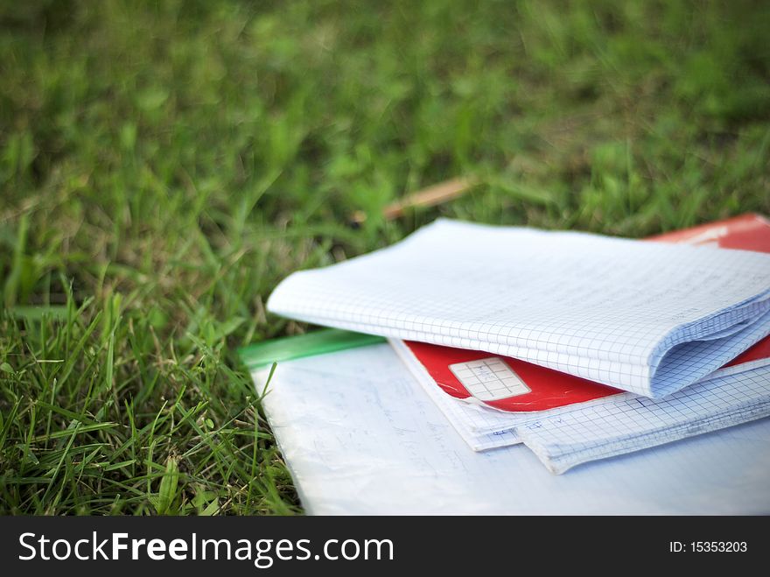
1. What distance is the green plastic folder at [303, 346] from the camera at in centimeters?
approximately 57.8 centimetres
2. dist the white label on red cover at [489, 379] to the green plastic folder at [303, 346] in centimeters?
approximately 10.8 centimetres
